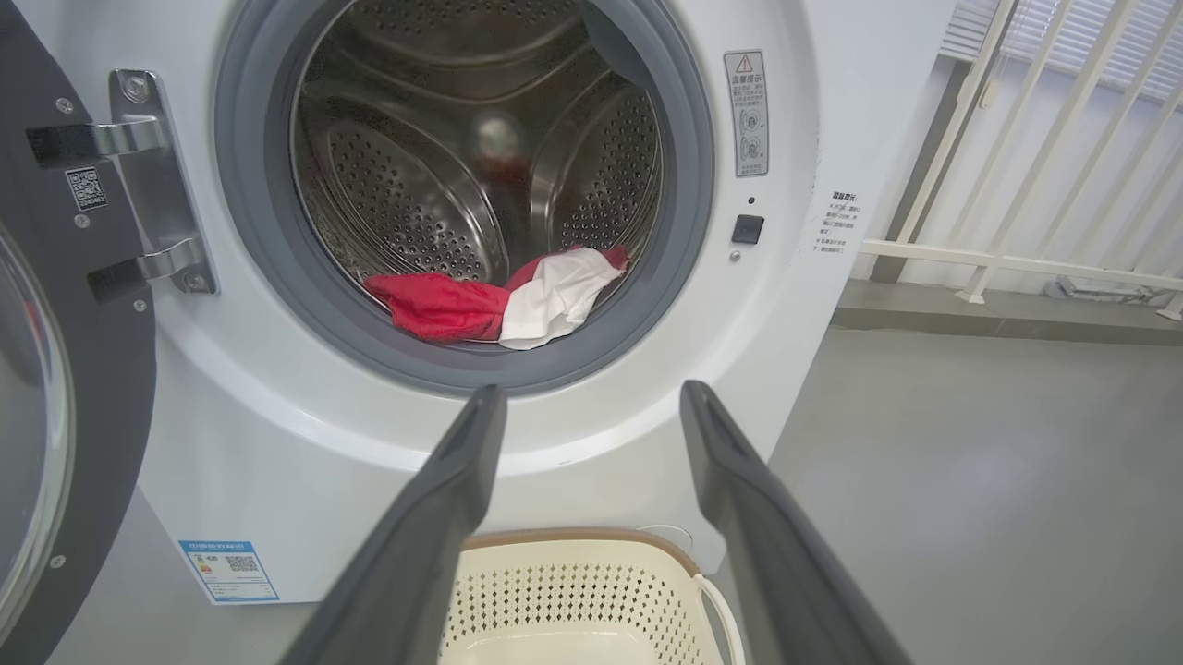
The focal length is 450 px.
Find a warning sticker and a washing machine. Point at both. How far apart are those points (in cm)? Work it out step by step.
Warning sticker: at (745, 61), depth ≈ 28.6 cm
Washing machine: at (273, 149), depth ≈ 28.6 cm
Offset across the image ≈ 31.3 cm
Depth offset = 28.6 - 28.6 = 0.0 cm
Distance = √(offset across the image² + depth offset²) = √(31.3² + 0.0²) = 31.3 cm
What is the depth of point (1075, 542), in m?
0.72
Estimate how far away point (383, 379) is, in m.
0.37
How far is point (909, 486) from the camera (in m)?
0.80
